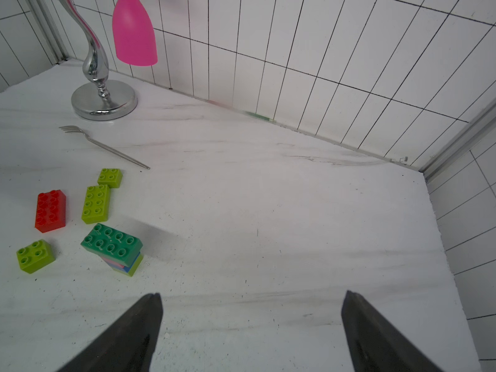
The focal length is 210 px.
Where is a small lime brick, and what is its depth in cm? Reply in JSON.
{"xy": [35, 256], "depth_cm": 30.0}
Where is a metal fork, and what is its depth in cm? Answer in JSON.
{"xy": [70, 128], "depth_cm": 47.5}
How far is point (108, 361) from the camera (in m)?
0.064
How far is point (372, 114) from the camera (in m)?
0.534
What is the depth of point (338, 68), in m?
0.485
